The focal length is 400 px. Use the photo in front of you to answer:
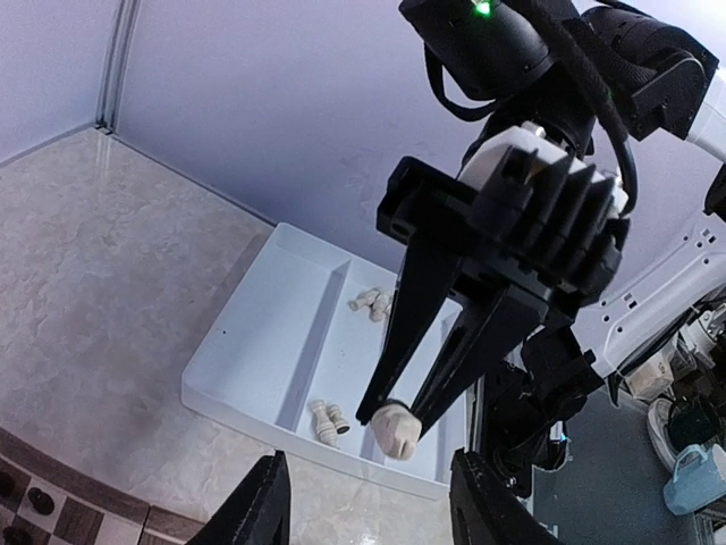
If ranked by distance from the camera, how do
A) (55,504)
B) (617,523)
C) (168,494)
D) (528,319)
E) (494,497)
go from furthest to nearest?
(617,523) → (168,494) → (55,504) → (528,319) → (494,497)

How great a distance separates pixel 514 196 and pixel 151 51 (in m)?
0.672

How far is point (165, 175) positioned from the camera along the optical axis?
0.526m

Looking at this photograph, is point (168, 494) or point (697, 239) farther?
point (697, 239)

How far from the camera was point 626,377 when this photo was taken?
2.013ft

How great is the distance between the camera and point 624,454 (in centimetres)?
48.7

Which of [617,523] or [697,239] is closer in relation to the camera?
[697,239]

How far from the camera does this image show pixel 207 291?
411 millimetres

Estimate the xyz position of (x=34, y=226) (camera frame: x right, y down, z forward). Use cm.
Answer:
(-38.2, -5.4, 35.3)

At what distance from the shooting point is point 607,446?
1.591ft

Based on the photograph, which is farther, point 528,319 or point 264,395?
point 264,395

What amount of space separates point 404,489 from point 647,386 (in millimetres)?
557

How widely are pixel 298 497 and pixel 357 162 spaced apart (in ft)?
1.417

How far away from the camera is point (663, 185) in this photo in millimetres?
462

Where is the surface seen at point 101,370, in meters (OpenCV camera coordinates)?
(-0.228, 0.085, 0.290)

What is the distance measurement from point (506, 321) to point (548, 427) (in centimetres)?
34.5

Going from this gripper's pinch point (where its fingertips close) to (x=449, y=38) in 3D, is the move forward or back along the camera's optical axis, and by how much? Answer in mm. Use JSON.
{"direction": "forward", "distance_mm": 56}

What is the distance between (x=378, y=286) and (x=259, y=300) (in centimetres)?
16.5

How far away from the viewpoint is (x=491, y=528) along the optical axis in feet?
0.198

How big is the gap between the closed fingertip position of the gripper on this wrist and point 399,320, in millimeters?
65

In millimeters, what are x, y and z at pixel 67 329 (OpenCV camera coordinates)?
(-274, 52, 298)

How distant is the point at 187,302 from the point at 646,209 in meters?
0.619

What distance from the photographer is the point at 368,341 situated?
457mm

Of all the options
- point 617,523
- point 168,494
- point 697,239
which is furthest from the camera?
point 617,523

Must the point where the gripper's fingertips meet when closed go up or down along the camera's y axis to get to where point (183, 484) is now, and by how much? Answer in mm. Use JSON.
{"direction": "down", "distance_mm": 111}

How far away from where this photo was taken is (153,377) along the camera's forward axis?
0.312 meters

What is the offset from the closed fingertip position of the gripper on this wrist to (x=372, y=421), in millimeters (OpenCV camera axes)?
(2, 8, 57)
